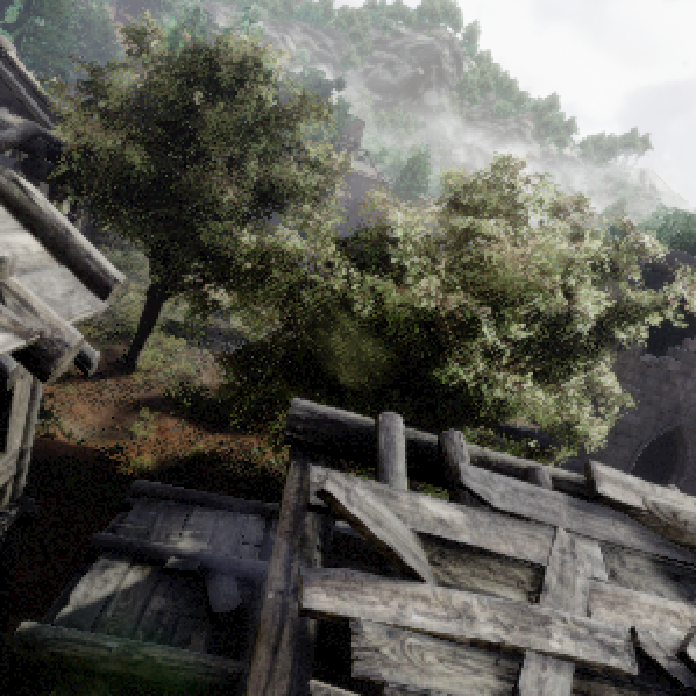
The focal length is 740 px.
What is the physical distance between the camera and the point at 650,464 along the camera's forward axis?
105 ft

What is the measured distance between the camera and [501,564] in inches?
218

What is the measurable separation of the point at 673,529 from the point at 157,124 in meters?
17.1

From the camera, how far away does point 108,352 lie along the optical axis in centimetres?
2288

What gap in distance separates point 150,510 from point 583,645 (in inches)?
290

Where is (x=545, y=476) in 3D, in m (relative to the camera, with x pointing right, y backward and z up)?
(1.72, -6.51, -1.14)

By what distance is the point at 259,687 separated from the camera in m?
4.92

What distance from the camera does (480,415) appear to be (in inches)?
539

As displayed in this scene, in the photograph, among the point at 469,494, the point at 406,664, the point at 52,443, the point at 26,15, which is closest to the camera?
the point at 406,664

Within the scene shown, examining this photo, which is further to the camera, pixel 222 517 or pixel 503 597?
pixel 222 517

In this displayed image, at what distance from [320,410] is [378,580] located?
204 cm

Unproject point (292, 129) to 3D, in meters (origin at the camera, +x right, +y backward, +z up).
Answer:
(-1.49, -20.06, 5.52)

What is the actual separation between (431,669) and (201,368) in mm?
19783

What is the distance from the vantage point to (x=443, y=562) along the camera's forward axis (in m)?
5.33

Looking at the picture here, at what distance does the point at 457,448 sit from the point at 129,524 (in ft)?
19.2

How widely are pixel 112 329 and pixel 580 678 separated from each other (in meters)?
21.7

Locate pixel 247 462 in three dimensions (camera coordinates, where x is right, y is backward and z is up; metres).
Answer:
(-2.55, -18.53, -2.95)

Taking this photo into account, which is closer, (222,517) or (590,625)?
(590,625)

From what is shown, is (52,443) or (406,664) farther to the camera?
(52,443)

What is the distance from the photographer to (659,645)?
5.45 metres

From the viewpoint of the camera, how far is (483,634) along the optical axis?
16.1 ft

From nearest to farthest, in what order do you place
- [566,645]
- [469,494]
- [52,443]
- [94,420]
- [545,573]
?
[566,645] → [545,573] → [469,494] → [52,443] → [94,420]

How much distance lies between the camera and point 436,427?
45.8 ft
